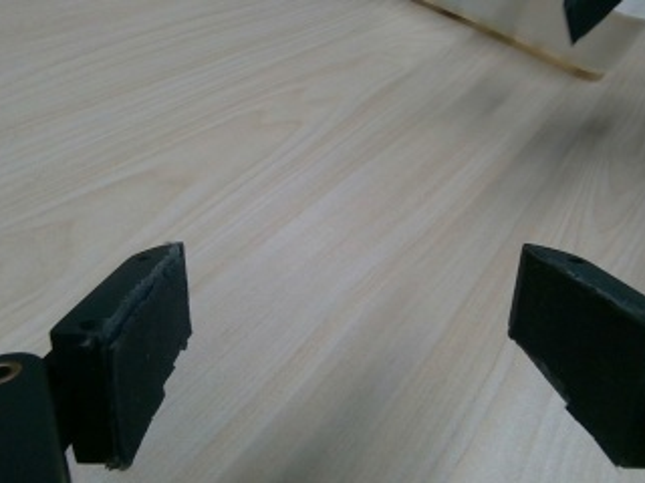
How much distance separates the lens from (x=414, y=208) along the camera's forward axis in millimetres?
223

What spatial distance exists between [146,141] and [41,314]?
0.340 feet

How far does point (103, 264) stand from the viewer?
0.171 meters

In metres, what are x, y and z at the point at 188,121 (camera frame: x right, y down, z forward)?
(-0.074, -0.066, 0.237)

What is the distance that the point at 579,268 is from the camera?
0.083m

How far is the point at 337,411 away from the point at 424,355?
4.2 centimetres

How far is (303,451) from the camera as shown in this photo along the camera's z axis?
14.0cm

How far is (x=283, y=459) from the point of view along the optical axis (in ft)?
0.449

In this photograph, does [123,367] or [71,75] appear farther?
[71,75]

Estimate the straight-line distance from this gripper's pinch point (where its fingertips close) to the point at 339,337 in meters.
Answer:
0.064

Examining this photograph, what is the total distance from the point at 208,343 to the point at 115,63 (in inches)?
7.79

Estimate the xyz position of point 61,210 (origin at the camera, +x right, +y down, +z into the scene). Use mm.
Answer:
(-113, -13, 184)

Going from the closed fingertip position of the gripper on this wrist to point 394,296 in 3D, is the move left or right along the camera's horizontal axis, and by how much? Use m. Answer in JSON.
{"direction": "right", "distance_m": 0.022}

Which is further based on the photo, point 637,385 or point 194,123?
point 194,123

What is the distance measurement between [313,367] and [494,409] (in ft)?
0.223

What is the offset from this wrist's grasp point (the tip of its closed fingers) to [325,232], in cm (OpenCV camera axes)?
(-0.6, -1.1, 8.9)

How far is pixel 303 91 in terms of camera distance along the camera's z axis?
276 mm

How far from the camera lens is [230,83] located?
0.878 ft

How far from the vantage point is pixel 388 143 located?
25.5 centimetres

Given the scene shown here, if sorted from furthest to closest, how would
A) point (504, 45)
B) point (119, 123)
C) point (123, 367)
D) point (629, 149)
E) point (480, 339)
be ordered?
1. point (504, 45)
2. point (629, 149)
3. point (119, 123)
4. point (480, 339)
5. point (123, 367)

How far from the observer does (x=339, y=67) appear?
0.303 metres

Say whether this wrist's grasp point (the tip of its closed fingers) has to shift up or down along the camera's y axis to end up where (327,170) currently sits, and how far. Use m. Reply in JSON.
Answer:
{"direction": "up", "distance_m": 0.044}

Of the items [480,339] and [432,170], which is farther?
[432,170]

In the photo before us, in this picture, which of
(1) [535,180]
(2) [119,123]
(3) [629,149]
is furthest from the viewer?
(3) [629,149]

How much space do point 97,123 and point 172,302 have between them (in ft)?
0.587

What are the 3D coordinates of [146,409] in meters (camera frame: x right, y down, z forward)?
(-0.030, 0.029, 0.074)

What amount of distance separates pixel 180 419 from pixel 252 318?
4.4 cm
